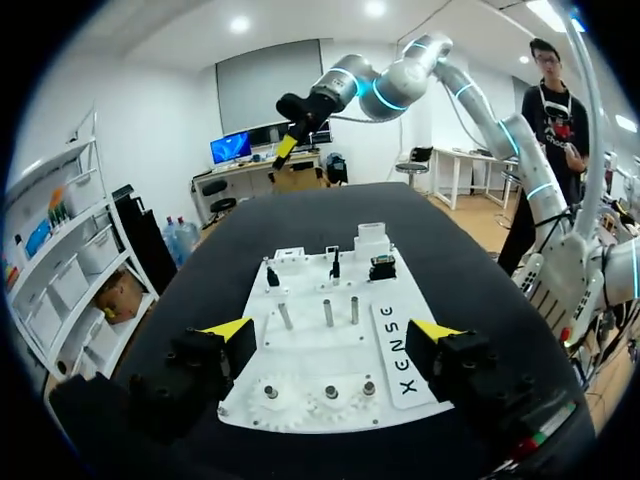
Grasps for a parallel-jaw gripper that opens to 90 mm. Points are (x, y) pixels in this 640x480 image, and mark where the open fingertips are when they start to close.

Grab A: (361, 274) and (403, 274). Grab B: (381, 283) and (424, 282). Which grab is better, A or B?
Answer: A

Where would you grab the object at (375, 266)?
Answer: [[361, 278], [401, 272]]

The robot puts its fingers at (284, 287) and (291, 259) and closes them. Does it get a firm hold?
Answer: No

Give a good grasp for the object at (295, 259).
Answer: [[271, 263], [312, 259]]

